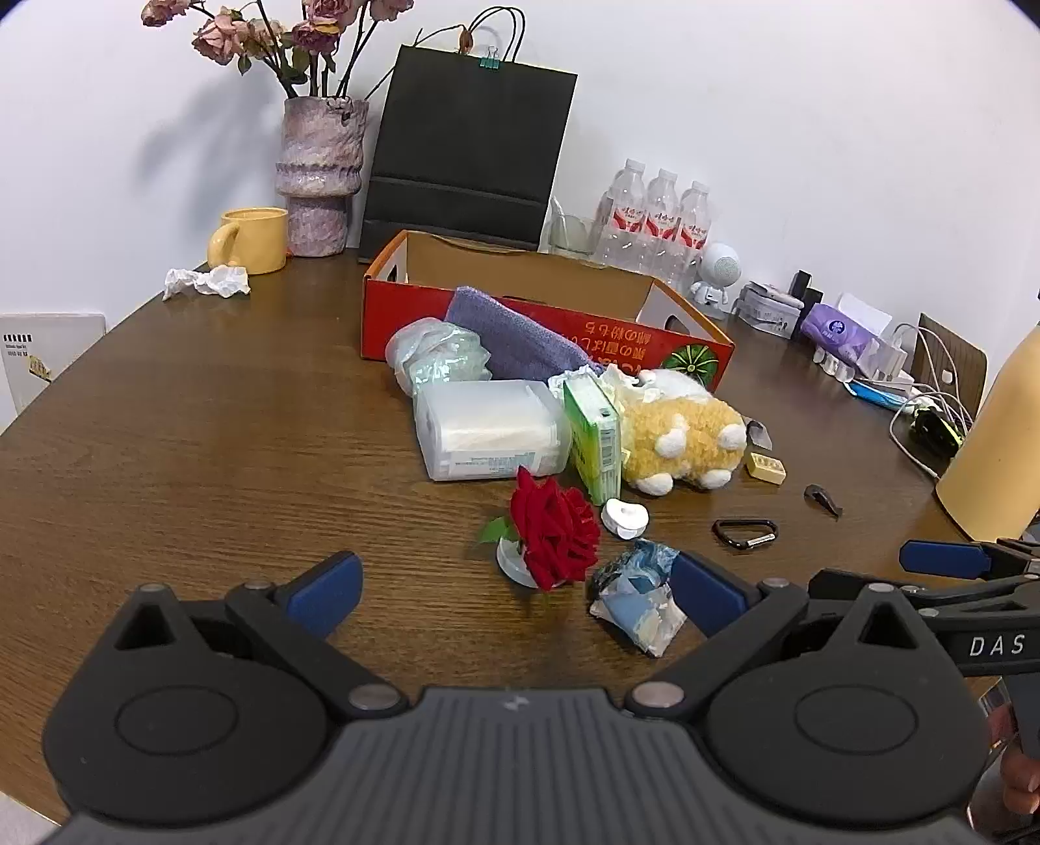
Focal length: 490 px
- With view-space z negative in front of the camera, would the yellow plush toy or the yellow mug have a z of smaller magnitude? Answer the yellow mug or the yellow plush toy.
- The yellow plush toy.
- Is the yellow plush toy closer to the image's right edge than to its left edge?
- Yes.
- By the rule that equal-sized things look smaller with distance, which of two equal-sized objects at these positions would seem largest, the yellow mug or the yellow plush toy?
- The yellow plush toy.
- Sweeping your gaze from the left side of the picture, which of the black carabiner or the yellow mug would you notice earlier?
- The yellow mug.
